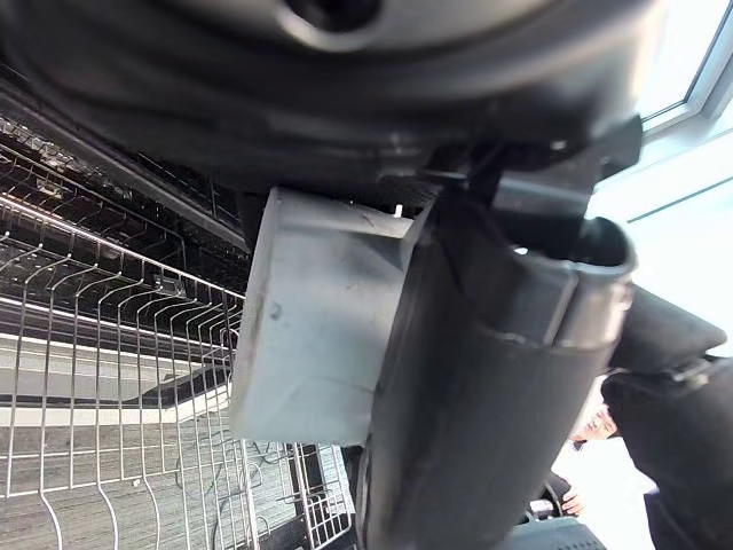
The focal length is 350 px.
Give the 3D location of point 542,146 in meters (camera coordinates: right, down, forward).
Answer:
(0.027, -0.024, 0.058)

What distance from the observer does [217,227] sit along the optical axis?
376mm

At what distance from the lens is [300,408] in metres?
0.081

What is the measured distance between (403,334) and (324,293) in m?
0.021

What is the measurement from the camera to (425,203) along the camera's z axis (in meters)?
0.078

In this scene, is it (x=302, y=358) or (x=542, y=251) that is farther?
(x=302, y=358)

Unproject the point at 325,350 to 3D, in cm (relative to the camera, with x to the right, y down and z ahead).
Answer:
(-1.3, 1.4, 7.9)

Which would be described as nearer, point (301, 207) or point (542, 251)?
point (542, 251)

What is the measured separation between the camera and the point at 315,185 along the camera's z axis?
75mm

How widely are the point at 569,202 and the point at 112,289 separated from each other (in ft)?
1.636

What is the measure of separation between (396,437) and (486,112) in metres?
0.058

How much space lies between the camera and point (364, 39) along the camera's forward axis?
0.045m

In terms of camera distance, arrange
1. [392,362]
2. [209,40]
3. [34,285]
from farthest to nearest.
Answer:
1. [34,285]
2. [392,362]
3. [209,40]

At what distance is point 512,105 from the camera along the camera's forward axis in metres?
0.053

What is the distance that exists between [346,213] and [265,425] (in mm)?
54

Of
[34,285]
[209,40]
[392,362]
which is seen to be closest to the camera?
[209,40]

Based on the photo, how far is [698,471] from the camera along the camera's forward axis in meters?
0.078

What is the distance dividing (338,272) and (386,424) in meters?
0.034

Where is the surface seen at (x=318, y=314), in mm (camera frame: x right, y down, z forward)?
(-14, 6, 78)

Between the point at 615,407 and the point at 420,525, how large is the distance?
0.068 m

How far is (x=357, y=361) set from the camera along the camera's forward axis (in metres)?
0.081

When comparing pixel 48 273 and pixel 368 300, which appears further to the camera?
pixel 48 273

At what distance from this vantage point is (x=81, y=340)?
42.4 centimetres
